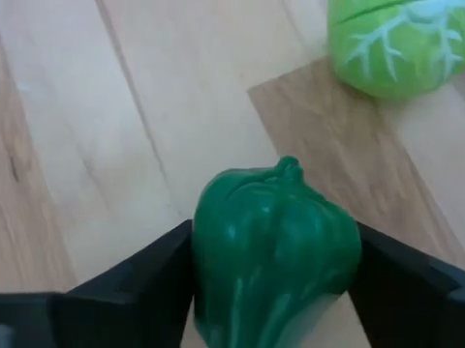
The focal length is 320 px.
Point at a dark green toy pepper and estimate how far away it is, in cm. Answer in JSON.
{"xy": [272, 252], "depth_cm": 7.4}
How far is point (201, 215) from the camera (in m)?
0.085
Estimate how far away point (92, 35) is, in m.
0.137
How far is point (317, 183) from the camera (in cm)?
12.0
